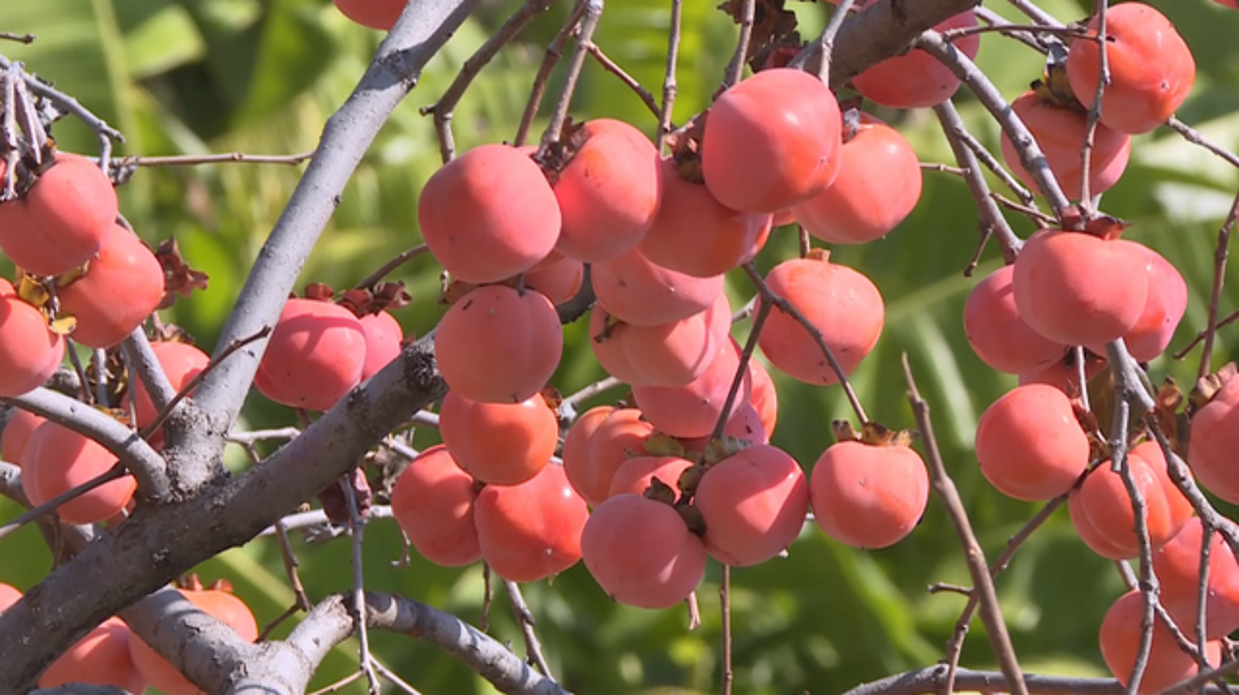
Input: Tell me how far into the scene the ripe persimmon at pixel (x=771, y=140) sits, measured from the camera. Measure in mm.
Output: 929 millimeters
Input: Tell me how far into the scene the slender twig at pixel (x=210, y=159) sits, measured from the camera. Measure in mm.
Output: 1199 millimeters
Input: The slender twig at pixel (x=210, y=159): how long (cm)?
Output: 10.7 centimeters
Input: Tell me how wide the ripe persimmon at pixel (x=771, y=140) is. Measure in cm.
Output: 6.6 centimeters
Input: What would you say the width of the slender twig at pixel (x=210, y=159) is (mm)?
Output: 4 millimeters
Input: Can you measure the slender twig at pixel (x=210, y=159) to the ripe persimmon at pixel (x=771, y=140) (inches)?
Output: 15.4 inches
